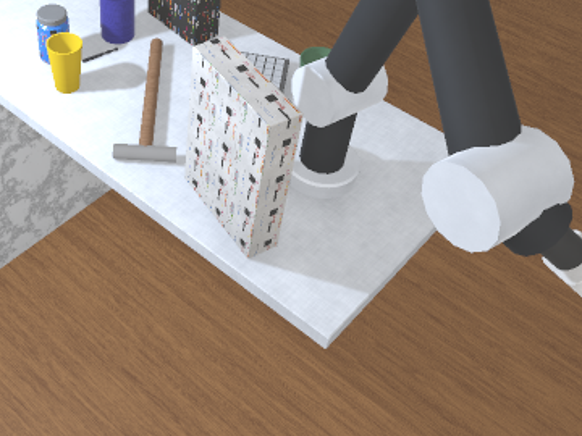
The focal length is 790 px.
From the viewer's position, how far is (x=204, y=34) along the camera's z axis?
1578 millimetres

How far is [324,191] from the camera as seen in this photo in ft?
4.374

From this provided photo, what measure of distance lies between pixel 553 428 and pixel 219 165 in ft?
4.438

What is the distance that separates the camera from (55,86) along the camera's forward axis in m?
1.434

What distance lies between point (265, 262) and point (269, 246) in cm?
2.7

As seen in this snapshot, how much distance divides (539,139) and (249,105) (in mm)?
373

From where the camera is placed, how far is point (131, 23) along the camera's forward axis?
1.538 m

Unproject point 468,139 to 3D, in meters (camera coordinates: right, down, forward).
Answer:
(0.180, -0.082, 0.852)

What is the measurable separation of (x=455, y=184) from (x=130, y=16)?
3.013 ft

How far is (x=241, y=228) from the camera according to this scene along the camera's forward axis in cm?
122.0

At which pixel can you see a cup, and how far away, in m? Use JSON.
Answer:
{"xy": [63, 62], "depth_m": 1.369}

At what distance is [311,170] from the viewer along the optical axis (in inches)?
52.84

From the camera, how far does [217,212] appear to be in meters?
1.274

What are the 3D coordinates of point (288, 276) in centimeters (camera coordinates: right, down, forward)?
(-0.6, 9.0, 123.4)

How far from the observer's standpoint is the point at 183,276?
7.469 ft

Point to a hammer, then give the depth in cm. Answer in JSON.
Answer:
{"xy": [147, 117], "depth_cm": 138.7}
